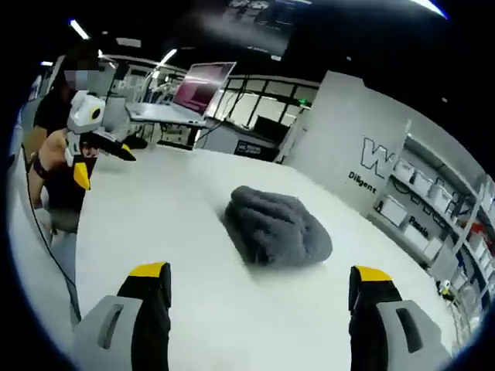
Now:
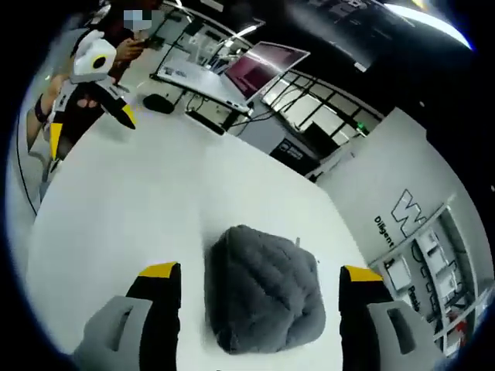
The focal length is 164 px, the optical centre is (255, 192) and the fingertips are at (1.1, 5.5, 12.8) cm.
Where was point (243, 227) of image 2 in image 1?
[241, 187]
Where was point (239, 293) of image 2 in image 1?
[256, 223]
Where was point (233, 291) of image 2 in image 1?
[252, 224]
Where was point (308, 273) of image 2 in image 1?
[296, 202]
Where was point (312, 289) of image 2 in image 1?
[304, 212]
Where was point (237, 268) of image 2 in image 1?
[248, 210]
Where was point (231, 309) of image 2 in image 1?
[256, 236]
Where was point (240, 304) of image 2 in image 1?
[261, 230]
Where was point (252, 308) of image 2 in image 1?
[269, 228]
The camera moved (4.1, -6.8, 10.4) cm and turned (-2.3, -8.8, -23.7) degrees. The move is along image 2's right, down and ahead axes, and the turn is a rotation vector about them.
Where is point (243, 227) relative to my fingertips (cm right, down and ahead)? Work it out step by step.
Same point in image 1: (241, 187)
Lens distortion: small
With the camera's turn undone = (241, 187) rotated by (2.3, 8.8, 23.7) degrees = (270, 181)
Shift in y = 181 − 227 = -46 px
Pixels from centre = 181 − 192 = -11 px
Depth = (focal length × move down − pixels from centre × move ahead) ÷ shift = (164 × (-6.8) − (-11) × 10.4) ÷ (-46) = (-1115.2 − (-114.4)) ÷ (-46) = -1000.8 ÷ (-46) = 21.8 cm
Right of the camera = (x − centre x) × depth ÷ focal length = (243 − 255) × 21.8 ÷ 164 = -1.6 cm
Down from the camera = (y − centre y) × depth ÷ focal length = (227 − 192) × 21.8 ÷ 164 = 4.7 cm
From the fingertips = (right, down, depth) − fingertips = (-1.6, 4.7, 21.8) − (1.1, 5.5, 12.8) = (-2.7, -0.8, 9.0) cm
Between the fingers? no
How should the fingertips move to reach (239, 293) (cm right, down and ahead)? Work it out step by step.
Same point in image 1: (256, 223)
Lens distortion: too large to triangulate
Depth ≈ 15.7 cm
Right of the camera ≈ -1.8 cm
Down from the camera ≈ 11.3 cm
From the fingertips = (right, down, depth) − fingertips = (-1.8, 11.3, 15.7) − (1.1, 5.5, 12.8) = (-2.9, 5.8, 2.9) cm
Between the fingers? no
